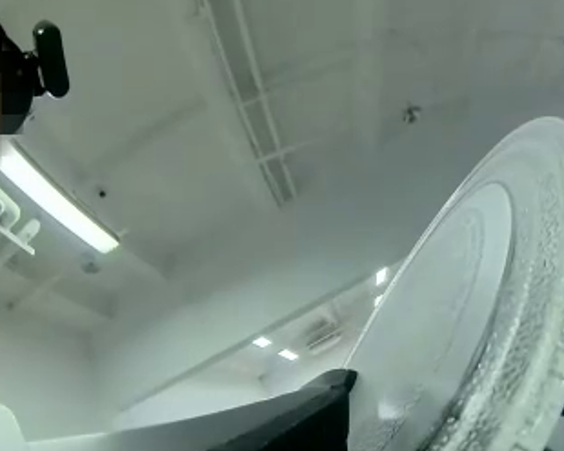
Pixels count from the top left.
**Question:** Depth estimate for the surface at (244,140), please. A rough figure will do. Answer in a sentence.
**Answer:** The camera is 267 cm from the surface at (244,140).

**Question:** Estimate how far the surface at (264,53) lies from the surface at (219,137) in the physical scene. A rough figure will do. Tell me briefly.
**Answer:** approx 81 cm

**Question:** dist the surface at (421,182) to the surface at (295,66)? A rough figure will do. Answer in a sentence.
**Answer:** My estimate is 190 cm.

